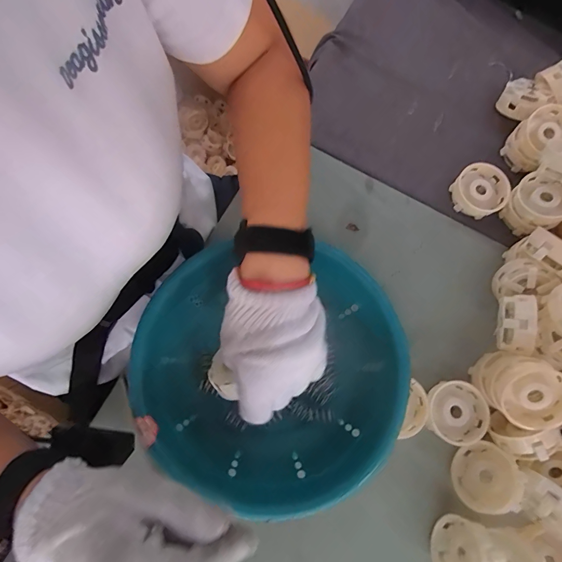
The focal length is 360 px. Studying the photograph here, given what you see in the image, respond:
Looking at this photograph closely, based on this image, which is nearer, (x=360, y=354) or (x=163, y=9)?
(x=163, y=9)

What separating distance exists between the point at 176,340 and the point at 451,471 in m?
0.34

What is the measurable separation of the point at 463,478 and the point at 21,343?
0.45m

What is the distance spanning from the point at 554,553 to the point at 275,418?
1.091 feet

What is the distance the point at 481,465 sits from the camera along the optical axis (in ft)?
1.31

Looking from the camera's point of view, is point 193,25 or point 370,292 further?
point 370,292

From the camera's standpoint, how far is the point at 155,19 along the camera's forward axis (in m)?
0.23

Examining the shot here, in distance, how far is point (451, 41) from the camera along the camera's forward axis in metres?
0.55

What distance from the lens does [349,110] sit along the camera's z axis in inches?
20.17

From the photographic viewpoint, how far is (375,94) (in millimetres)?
520

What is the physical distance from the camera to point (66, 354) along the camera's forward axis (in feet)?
1.32

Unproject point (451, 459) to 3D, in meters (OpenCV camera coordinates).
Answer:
(0.196, 0.206, 0.414)

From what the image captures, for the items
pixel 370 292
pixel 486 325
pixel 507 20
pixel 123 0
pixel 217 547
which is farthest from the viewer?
pixel 507 20

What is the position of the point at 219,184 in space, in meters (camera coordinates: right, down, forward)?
(-0.101, -0.160, 0.593)

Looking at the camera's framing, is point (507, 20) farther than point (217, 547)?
Yes

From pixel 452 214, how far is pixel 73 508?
503mm

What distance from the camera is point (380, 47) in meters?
0.54

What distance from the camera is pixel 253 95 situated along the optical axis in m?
0.28

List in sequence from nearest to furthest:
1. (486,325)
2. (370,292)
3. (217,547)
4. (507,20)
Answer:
(217,547)
(370,292)
(486,325)
(507,20)

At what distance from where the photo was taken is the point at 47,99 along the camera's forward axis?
0.627 ft

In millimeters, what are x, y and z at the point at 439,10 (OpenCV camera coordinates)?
(245, -420, 559)

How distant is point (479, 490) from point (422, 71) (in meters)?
0.55

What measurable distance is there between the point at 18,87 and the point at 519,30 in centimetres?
70.4
